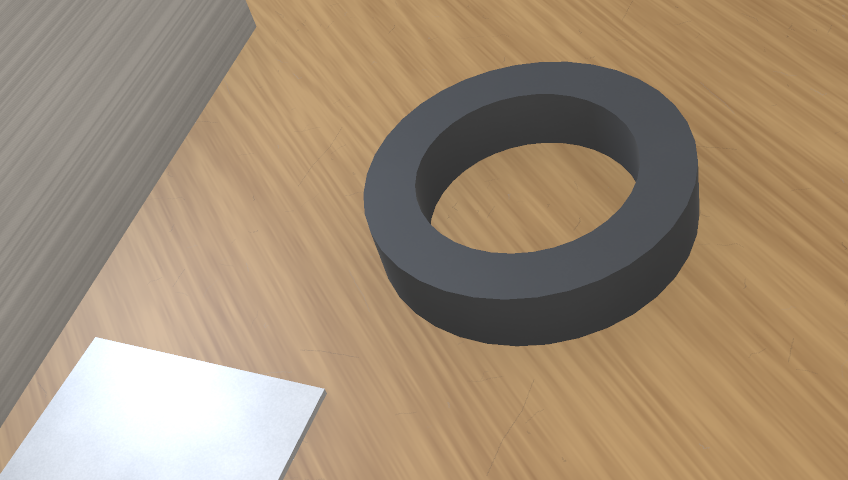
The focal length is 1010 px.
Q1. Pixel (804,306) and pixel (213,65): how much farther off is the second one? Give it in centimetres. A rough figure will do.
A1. ~14 centimeters

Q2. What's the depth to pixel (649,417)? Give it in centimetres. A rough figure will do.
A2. ~29 centimeters

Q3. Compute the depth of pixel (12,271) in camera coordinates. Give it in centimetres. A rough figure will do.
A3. ~34 centimeters

